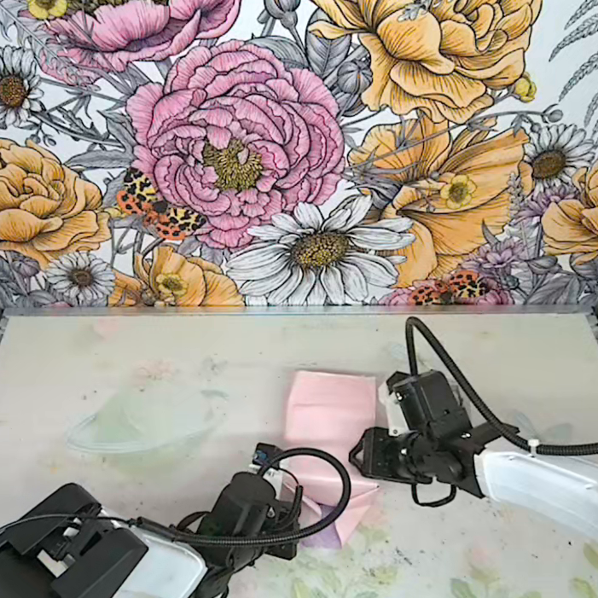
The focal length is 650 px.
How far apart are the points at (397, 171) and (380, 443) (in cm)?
47.7
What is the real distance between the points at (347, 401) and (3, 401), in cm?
59.4
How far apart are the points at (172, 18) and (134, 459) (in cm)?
65.0
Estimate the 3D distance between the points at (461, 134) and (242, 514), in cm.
68.8
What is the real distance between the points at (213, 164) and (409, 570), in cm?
69.5
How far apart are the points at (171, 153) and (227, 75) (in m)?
0.156
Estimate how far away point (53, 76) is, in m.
0.946
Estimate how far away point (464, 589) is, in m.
0.895
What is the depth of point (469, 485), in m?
0.692
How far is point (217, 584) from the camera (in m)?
0.726
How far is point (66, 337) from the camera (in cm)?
123.2
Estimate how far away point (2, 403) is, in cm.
111.7
